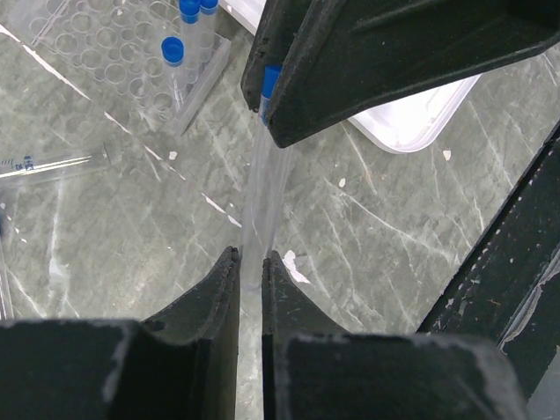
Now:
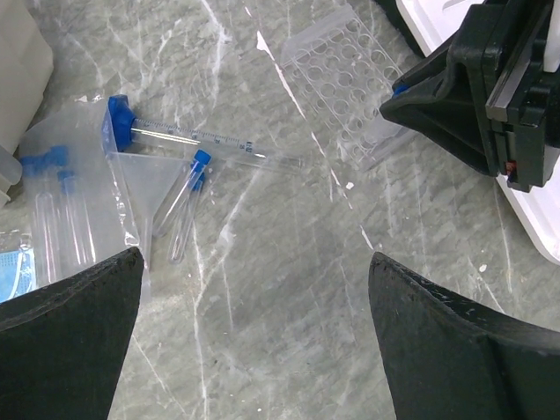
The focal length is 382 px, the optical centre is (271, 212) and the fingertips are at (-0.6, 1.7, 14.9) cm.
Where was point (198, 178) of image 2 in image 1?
out of view
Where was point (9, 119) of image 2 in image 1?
out of view
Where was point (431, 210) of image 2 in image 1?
[270, 145]
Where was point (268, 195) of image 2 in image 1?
[85, 204]
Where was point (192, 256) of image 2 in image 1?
[28, 310]
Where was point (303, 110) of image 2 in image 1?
[83, 90]
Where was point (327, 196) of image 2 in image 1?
[152, 178]
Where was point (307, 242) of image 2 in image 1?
[152, 236]
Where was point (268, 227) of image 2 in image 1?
[101, 240]
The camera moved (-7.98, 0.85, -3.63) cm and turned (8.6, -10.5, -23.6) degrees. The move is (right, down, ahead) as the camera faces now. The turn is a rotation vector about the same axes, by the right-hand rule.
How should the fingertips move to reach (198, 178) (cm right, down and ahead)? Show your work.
Same point in image 1: out of view, so can't triangulate
Depth ≈ 32.8 cm
Right of the camera = (x - centre x) * depth / focal length = (198 - 271) * 32.8 / 382 = -6.3 cm
Down from the camera = (y - centre y) * depth / focal length = (178 - 212) * 32.8 / 382 = -2.9 cm
Offset = (right, down, depth) - fingertips = (-6.3, -2.9, 32.8) - (-0.6, 1.7, 14.9) = (-5.7, -4.6, 17.9) cm
Would closing now pinch that exact spot? no
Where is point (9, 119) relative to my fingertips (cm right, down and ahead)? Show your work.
Same point in image 1: out of view, so can't triangulate
Depth ≈ 30.0 cm
Right of the camera ≈ -20.9 cm
Down from the camera ≈ -7.5 cm
Offset = (right, down, depth) - fingertips = (-20.9, -7.5, 30.0) - (-0.6, 1.7, 14.9) = (-20.3, -9.2, 15.1) cm
Would closing now pinch that exact spot? no
